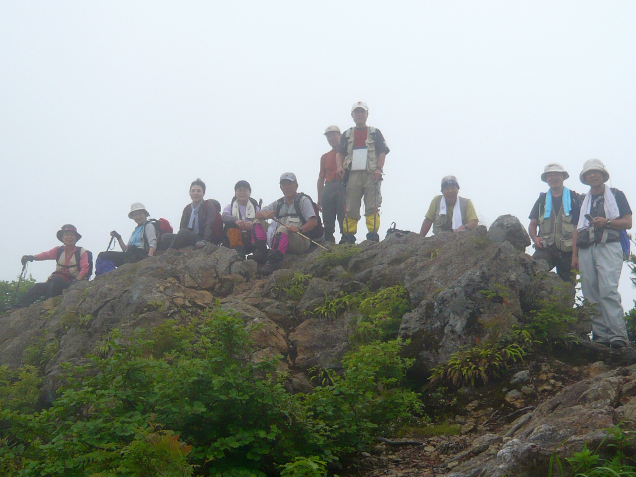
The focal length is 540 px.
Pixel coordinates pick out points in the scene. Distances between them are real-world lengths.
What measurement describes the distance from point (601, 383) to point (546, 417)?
60 centimetres

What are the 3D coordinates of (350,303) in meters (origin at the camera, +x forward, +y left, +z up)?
(9.11, -0.55, -1.10)

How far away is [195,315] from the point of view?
9.83 m

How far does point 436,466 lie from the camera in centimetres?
514

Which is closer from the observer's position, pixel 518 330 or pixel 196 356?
pixel 196 356

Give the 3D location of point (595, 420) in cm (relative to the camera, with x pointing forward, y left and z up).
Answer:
(406, -210, -137)

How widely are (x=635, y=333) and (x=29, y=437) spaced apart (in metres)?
8.94

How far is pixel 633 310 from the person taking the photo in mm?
9320

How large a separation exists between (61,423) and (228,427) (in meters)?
1.63

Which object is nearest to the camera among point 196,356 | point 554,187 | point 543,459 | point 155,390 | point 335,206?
point 543,459

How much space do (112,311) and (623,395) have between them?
8.47 m

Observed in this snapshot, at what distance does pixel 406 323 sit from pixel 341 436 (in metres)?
2.83

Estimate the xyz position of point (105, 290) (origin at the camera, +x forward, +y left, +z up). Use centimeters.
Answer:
(1080, 427, -106)

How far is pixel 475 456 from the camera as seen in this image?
481 cm

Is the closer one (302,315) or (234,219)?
(302,315)

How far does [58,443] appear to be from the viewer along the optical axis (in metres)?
4.30

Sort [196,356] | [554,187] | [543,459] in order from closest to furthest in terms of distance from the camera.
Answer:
1. [543,459]
2. [196,356]
3. [554,187]

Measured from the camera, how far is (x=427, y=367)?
23.7 feet

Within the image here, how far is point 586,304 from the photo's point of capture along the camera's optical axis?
25.3 feet

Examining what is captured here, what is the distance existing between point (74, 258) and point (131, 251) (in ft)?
4.72

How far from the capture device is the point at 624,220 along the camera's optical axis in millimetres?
8039

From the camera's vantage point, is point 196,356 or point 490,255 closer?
point 196,356

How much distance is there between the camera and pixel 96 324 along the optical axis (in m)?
9.92
